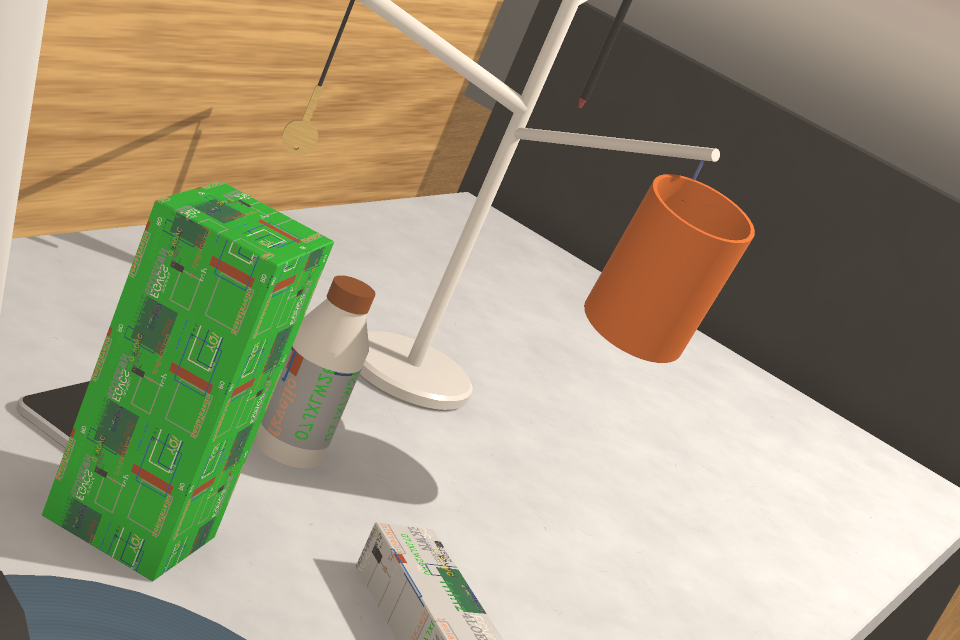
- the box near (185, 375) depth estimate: 0.907 metres
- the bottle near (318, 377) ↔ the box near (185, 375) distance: 0.209 metres
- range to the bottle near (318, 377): 1.109 metres
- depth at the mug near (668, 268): 1.092 metres
